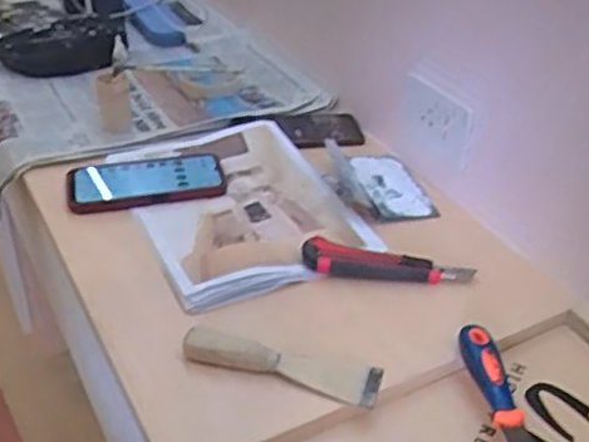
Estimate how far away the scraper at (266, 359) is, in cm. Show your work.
Edge pixels: (184, 337), (378, 390)
Real span across the line of sight ~ 17.1 cm
Span in pixels = sqrt((378 - 184)**2 + (390 - 337)**2) = 201 px
Focal length ~ 720 px
Distance from the camera = focal length * real span / span in pixels = 720 * 17.1 / 201 = 61.3 cm
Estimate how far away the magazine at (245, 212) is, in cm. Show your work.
Edge pixels: (172, 290), (375, 231)
Real span across the line of sight ~ 24.2 cm
Span in pixels = sqrt((375 - 172)**2 + (290 - 231)**2) = 211 px
Distance from the camera = focal length * real span / span in pixels = 720 * 24.2 / 211 = 82.6 cm
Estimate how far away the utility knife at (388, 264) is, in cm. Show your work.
Edge pixels: (300, 247), (468, 282)
Real span across the line of sight ~ 17.4 cm
Span in pixels = sqrt((468 - 300)**2 + (282 - 247)**2) = 172 px
Distance from the camera = focal length * real span / span in pixels = 720 * 17.4 / 172 = 72.8 cm
